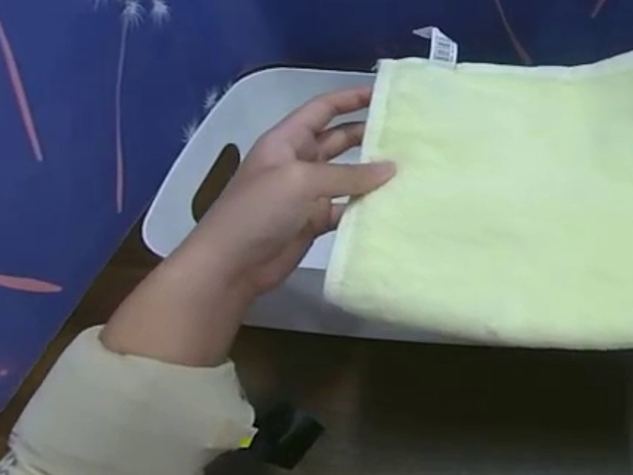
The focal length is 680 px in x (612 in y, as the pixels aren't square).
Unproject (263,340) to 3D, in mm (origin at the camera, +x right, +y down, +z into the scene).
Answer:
(-33, 80, 533)

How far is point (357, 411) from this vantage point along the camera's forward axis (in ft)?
1.61

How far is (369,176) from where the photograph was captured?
348 millimetres

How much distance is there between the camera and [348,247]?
34.2 centimetres

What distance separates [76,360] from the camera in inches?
13.02

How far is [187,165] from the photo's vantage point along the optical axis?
51.0 cm

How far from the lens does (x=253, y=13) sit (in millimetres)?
659

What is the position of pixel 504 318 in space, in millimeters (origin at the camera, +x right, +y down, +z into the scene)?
(88, 45, 325)

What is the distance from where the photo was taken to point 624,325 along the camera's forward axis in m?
0.30

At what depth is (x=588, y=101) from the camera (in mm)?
349

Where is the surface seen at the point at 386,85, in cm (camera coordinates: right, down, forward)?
(3.5, -9.1, 37.1)

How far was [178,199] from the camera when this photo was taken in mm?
492
